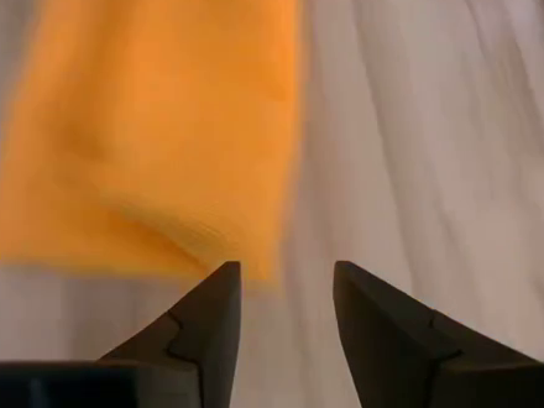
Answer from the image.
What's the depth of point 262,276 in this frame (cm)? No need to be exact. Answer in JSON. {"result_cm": 17}
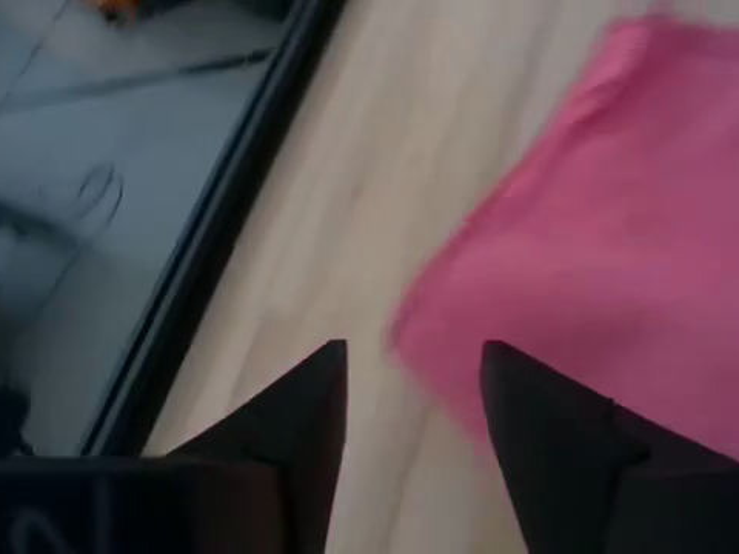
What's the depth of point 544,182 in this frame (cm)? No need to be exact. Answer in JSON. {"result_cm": 17}
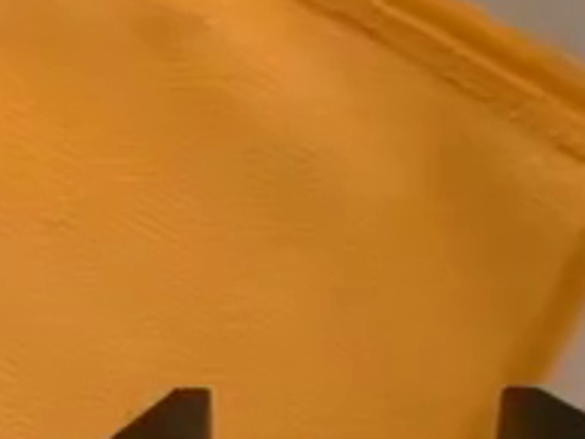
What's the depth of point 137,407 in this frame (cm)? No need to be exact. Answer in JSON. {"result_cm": 14}
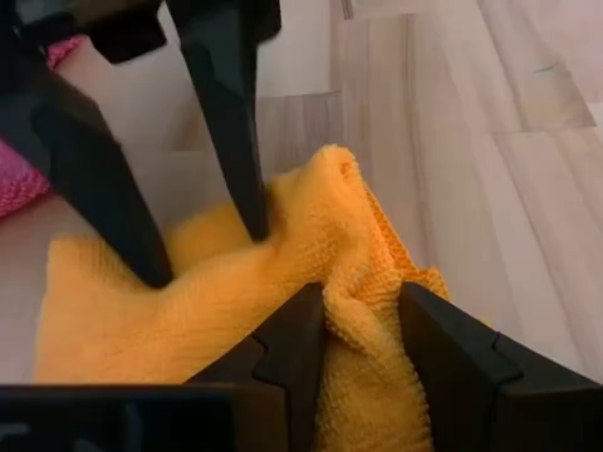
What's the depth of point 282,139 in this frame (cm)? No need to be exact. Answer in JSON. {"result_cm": 16}
